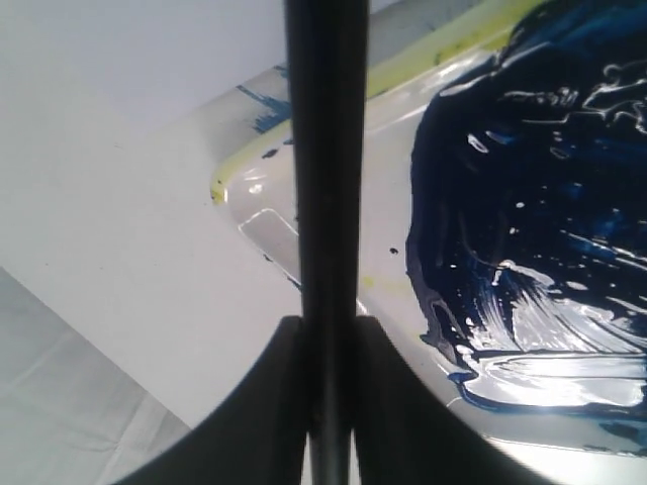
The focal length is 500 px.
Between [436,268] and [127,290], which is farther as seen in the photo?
[127,290]

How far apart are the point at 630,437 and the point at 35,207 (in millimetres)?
328

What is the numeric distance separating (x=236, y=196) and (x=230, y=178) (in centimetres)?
1.0

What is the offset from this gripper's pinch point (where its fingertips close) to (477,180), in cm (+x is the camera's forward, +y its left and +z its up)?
(2.1, -4.2, 4.3)

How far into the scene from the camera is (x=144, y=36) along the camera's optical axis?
15.6cm

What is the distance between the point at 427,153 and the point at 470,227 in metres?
0.031

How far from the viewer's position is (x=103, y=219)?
10.71 inches

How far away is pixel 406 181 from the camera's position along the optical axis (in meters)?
0.152

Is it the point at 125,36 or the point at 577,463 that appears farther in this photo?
the point at 577,463

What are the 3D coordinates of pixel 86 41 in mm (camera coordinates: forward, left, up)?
(170, 80, 60)

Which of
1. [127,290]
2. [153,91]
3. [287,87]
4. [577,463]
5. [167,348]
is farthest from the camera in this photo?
[167,348]

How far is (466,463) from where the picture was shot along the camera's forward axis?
63mm

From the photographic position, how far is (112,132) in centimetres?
20.4

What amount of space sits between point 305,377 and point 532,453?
227 millimetres

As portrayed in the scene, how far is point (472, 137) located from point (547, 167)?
2.0cm

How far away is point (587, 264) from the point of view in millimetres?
147

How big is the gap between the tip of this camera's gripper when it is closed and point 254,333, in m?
0.199

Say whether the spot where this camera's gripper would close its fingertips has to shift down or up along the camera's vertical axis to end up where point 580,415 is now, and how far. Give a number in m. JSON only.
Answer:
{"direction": "down", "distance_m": 0.051}

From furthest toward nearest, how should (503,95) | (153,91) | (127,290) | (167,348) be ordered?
(167,348), (127,290), (153,91), (503,95)

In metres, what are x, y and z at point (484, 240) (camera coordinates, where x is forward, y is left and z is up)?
(0.158, -0.051, -0.007)

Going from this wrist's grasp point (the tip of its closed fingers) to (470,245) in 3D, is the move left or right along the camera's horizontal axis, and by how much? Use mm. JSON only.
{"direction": "right", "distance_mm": 46}

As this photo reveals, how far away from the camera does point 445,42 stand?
10.7cm

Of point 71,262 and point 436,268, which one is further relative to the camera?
point 71,262

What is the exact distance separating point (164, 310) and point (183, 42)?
0.239 m

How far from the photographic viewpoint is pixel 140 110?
0.185 m

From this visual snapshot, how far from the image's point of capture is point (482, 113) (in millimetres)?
123

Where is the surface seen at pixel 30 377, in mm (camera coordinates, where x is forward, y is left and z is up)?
(544, 316, -170)
